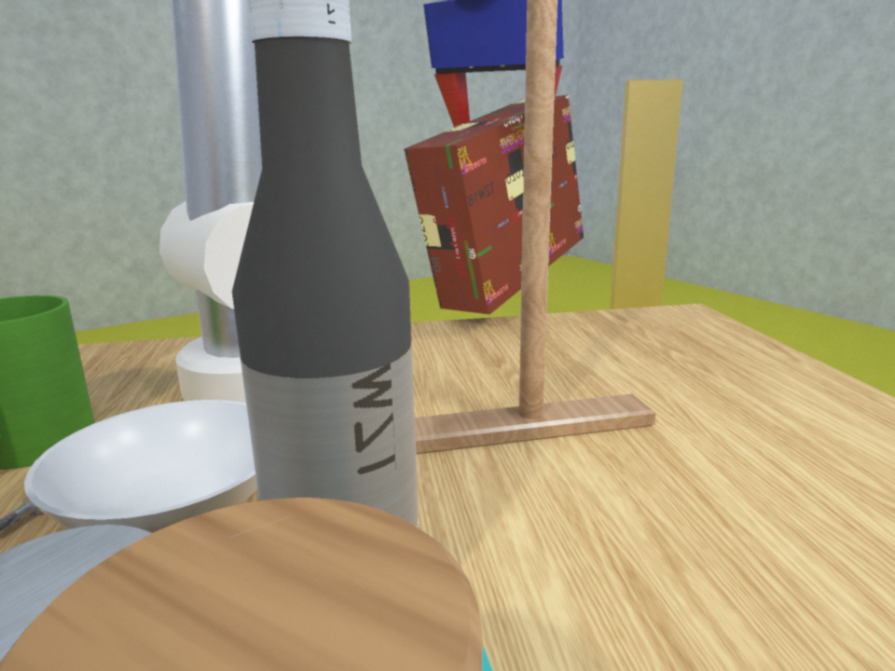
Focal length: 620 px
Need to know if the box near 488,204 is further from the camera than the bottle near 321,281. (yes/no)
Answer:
yes
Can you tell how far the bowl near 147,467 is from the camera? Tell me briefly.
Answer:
About 14.0 inches.
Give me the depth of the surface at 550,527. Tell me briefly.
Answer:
12.1 inches or so.
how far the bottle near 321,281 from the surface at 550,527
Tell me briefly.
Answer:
Straight line: 7.3 inches.
